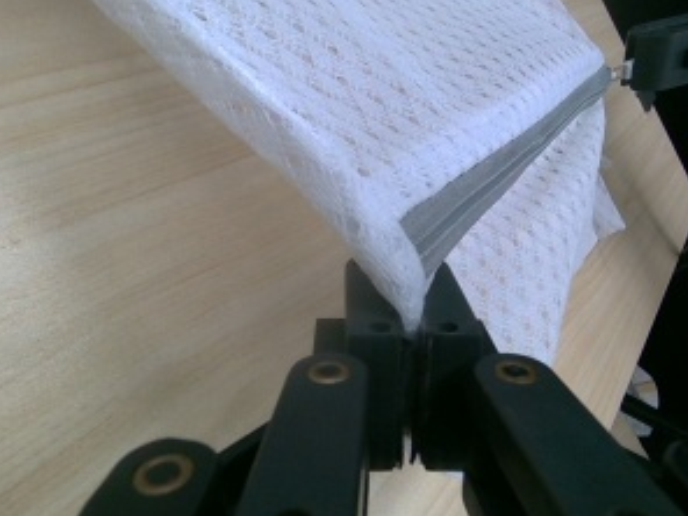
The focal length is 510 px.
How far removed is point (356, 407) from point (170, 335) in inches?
3.18

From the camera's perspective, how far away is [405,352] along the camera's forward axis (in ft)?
0.27

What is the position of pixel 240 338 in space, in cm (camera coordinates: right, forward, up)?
(-2.9, 14.2, -2.3)

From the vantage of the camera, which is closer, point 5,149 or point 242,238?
point 5,149

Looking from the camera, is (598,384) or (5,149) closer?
(5,149)

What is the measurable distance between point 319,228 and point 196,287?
5.0 cm

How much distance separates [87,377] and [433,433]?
3.20 inches

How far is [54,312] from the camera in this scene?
11.5 centimetres

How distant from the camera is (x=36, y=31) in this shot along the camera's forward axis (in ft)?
0.43

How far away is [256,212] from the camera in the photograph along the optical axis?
0.16 meters

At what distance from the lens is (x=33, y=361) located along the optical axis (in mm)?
110

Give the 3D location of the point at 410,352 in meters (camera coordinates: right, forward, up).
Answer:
(0.011, 0.084, -0.016)

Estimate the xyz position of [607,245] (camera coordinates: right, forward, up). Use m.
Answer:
(0.172, 0.328, 0.008)

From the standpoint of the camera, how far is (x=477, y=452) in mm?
72

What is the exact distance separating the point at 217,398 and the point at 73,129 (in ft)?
0.26

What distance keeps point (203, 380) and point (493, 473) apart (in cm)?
8.6

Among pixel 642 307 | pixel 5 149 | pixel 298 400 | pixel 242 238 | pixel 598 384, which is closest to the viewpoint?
pixel 298 400

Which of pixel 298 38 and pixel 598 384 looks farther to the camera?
pixel 598 384

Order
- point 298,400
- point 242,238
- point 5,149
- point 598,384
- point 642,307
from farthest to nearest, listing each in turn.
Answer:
point 642,307
point 598,384
point 242,238
point 5,149
point 298,400

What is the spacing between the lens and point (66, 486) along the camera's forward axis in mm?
107

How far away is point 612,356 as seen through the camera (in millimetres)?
288

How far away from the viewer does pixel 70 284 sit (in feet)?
0.39

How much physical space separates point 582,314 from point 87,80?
260 millimetres
